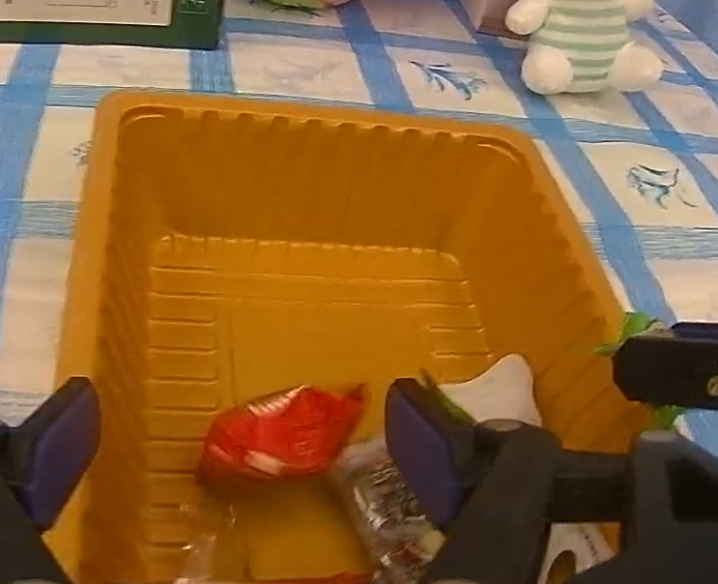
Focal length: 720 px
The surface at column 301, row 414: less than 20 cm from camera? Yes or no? No.
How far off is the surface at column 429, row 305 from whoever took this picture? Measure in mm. About 351 mm.
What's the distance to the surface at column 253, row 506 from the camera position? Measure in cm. About 25.8 cm.
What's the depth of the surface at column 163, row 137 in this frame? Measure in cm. About 30.9 cm.
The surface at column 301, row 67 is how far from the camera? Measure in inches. About 18.7 in.
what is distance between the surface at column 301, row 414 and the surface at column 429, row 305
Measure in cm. About 11.7 cm.
